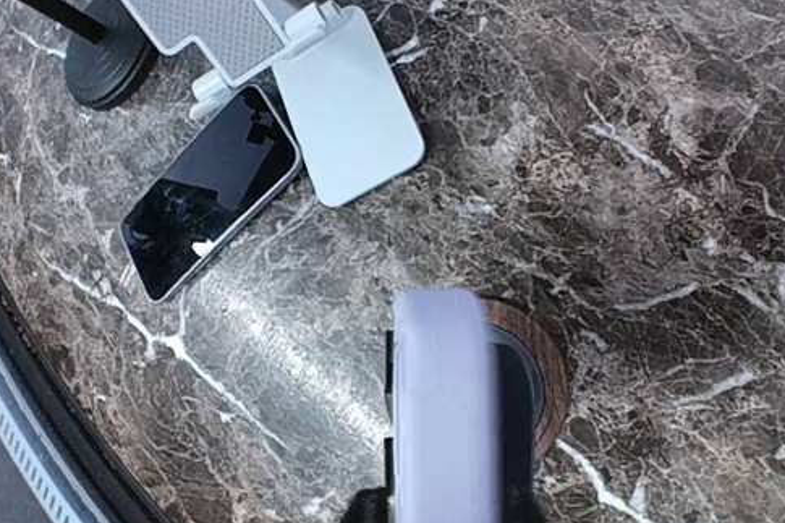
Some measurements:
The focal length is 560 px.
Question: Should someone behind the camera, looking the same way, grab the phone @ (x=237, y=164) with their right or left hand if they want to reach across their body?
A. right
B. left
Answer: A.

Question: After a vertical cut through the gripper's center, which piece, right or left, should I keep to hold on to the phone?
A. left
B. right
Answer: A.

